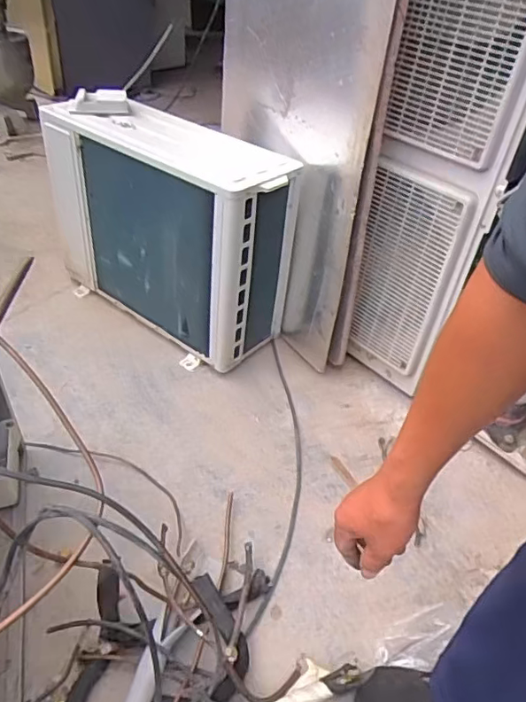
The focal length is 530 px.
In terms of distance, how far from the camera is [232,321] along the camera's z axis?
4.762 ft

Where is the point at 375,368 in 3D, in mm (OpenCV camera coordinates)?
(336, 52, 1588)

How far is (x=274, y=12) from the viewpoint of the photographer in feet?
4.16

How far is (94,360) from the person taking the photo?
5.106 ft

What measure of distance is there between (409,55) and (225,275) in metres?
0.64

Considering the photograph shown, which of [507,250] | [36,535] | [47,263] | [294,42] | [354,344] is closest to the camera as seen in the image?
[507,250]

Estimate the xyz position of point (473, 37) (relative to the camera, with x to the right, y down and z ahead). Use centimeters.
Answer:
(40.5, -60.2, 101.7)

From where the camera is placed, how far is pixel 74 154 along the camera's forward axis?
1.50 metres

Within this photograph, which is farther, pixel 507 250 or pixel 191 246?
pixel 191 246

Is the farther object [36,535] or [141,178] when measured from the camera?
[141,178]

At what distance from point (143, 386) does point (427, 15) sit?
110.8 centimetres

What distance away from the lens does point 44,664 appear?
94.7 cm

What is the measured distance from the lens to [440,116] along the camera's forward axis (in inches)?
44.75

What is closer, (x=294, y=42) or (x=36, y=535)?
(x=36, y=535)

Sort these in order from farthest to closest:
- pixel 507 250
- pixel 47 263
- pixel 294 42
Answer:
pixel 47 263, pixel 294 42, pixel 507 250

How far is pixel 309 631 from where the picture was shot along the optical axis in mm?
1015

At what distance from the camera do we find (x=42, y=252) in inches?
83.82

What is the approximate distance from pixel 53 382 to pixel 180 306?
0.41 m

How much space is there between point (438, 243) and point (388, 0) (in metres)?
0.52

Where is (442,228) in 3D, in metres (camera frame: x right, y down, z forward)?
(0.424, -0.290, 1.249)

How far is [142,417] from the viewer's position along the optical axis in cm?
140.2

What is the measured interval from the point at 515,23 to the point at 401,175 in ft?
1.20

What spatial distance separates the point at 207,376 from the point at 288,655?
0.77 m
